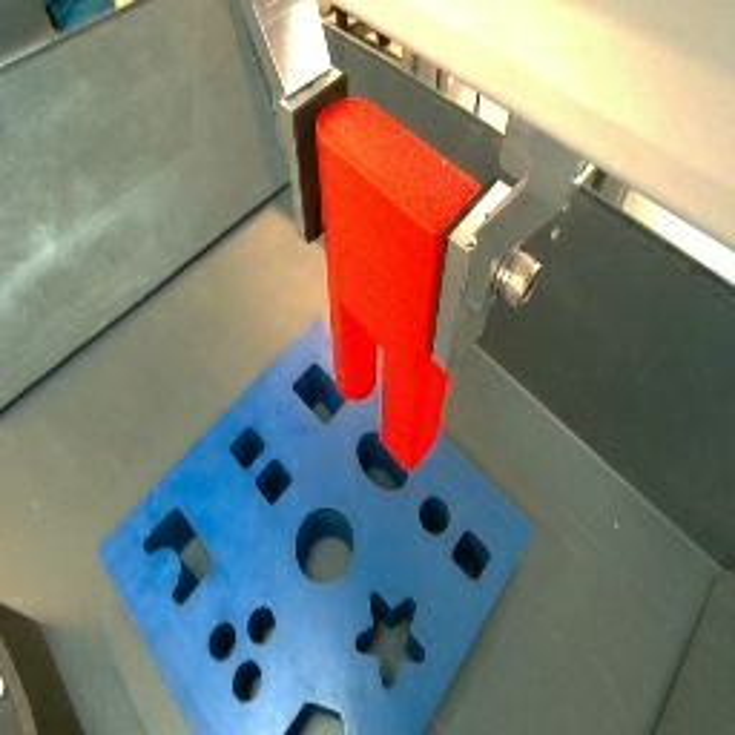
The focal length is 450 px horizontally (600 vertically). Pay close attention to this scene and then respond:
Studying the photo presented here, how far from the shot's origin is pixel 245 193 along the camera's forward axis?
1.801 ft

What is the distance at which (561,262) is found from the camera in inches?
14.18

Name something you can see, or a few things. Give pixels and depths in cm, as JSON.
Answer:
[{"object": "slab", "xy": [389, 518], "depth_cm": 33.2}]

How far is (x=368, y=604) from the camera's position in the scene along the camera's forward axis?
1.002 feet

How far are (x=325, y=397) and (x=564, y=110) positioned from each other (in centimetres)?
35.1

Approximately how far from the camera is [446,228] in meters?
0.11

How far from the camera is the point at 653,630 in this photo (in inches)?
13.40

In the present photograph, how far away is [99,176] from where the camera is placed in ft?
1.49

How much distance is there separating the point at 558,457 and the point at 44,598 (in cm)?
44.4

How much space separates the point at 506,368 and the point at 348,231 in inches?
13.70

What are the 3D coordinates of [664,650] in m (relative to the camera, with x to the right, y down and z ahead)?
(0.230, 0.160, 0.334)

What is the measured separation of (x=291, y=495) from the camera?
341 millimetres

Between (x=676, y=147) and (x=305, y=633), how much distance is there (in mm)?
294

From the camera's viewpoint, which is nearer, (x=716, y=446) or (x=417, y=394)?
(x=417, y=394)

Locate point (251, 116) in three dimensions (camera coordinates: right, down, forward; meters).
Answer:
(-0.130, -0.228, 0.538)

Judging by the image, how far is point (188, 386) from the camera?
0.45 m

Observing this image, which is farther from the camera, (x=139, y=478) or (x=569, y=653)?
(x=139, y=478)

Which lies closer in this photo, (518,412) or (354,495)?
(354,495)
